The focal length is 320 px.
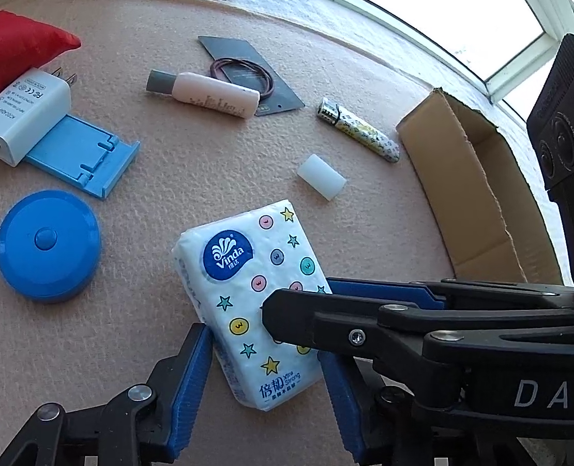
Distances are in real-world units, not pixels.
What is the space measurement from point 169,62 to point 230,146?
95mm

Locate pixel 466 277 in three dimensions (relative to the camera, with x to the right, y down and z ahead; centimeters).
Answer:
(16.4, 3.9, 25.7)

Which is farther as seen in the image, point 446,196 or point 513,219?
point 513,219

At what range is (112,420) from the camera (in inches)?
2.27

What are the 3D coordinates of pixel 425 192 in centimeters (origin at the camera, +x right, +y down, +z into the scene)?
(14.0, -4.2, 30.0)

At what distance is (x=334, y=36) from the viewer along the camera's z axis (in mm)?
374

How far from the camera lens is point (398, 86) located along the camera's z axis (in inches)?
15.92

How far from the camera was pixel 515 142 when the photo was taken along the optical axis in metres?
0.805

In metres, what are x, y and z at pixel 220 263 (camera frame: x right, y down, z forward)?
(-0.024, 0.011, 0.113)

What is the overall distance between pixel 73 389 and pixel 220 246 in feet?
0.304

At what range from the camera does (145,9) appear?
23.2cm

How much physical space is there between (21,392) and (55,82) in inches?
6.24

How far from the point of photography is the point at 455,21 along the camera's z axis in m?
0.612

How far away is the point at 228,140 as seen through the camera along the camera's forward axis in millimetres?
205

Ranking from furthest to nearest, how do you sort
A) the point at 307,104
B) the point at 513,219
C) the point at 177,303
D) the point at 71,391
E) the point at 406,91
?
the point at 406,91
the point at 513,219
the point at 307,104
the point at 177,303
the point at 71,391

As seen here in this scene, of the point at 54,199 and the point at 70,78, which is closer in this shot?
the point at 54,199

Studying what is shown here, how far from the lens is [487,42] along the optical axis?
67.7 centimetres

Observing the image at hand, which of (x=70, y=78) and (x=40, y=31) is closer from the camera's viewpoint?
(x=40, y=31)

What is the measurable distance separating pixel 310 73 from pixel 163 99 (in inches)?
6.56

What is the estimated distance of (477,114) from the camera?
340mm

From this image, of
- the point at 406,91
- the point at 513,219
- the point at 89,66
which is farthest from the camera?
the point at 406,91

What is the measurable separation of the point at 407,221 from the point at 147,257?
0.691 ft

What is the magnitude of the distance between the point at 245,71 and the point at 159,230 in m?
0.169
